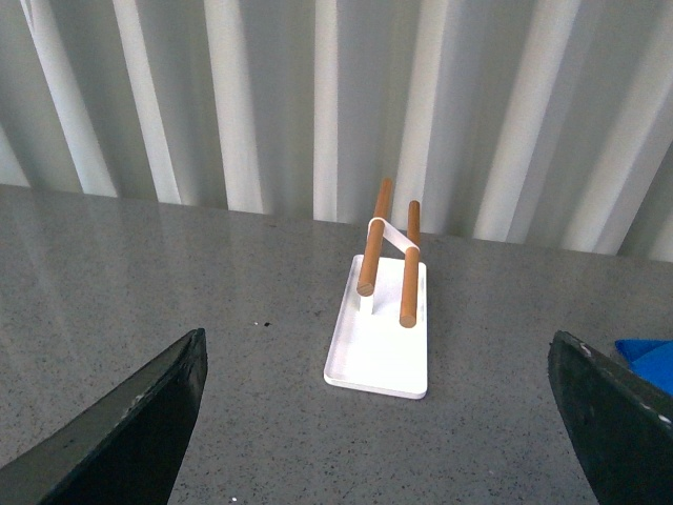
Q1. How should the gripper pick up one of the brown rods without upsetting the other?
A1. Grip it gently around its free part and lift slowly, keeping clear of the other rod.

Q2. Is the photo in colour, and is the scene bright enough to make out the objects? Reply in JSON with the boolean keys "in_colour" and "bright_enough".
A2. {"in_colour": true, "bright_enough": true}

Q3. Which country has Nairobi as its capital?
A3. Kenya

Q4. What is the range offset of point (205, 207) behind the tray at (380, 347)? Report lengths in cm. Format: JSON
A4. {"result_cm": 30.4}

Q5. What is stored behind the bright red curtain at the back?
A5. The curtain at the back is whitish grey rather than red, and what's behind it can't be seen.

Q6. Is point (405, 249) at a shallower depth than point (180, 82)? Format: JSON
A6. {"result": true}

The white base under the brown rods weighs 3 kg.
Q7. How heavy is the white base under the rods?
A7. 3 kg

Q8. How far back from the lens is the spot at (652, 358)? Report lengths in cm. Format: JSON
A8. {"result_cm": 45.5}

